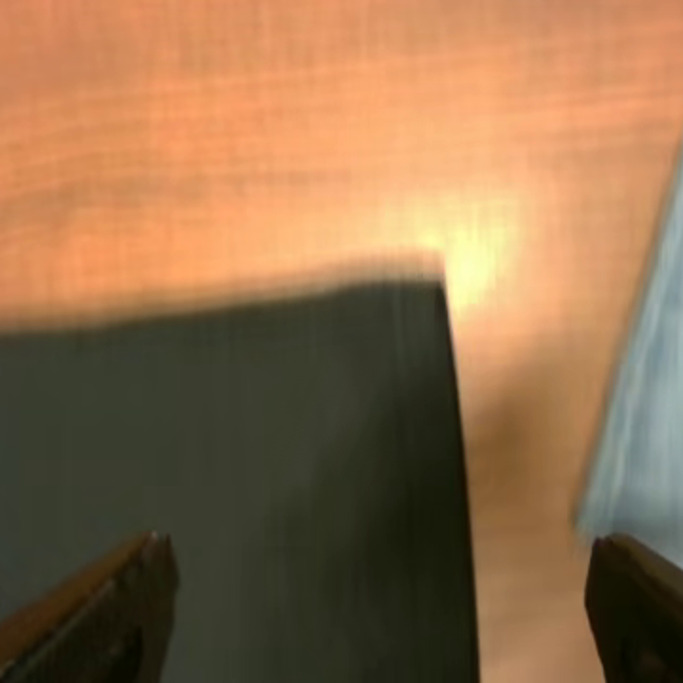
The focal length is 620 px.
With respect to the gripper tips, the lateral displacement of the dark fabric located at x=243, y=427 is 4.7 cm to the left.
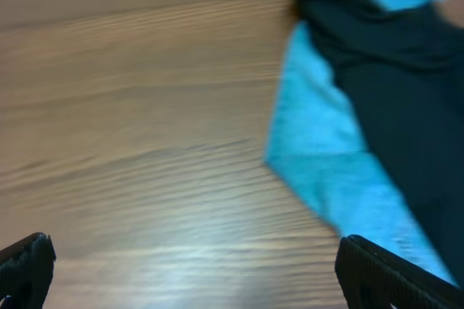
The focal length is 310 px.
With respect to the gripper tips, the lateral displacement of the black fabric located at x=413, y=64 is 27.8 cm to the right.
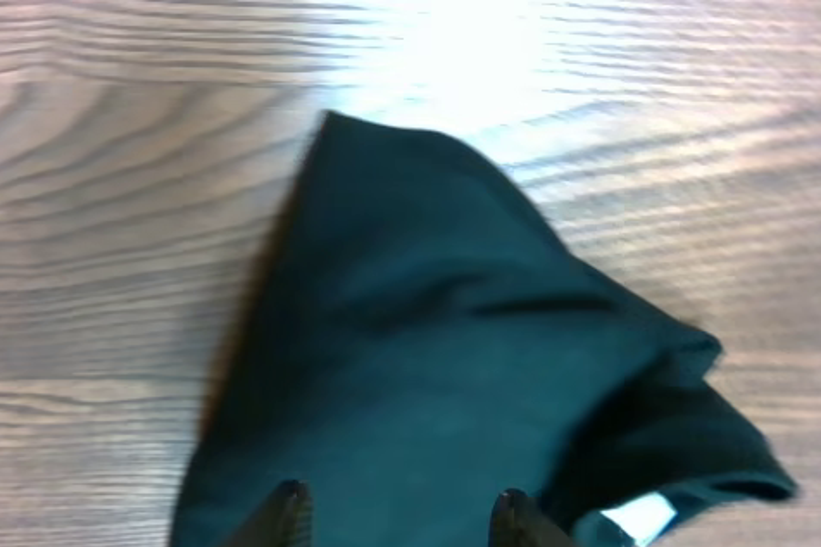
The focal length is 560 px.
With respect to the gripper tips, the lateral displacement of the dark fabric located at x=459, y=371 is 2.4 cm to the right.
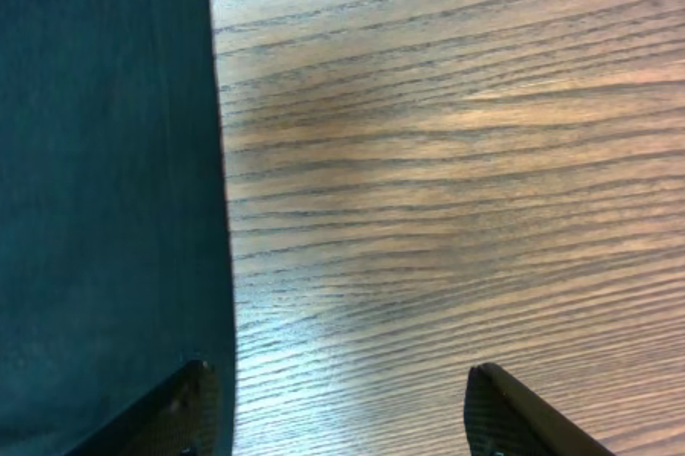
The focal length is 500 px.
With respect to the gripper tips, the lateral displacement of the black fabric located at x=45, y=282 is 10.7 cm to the left.
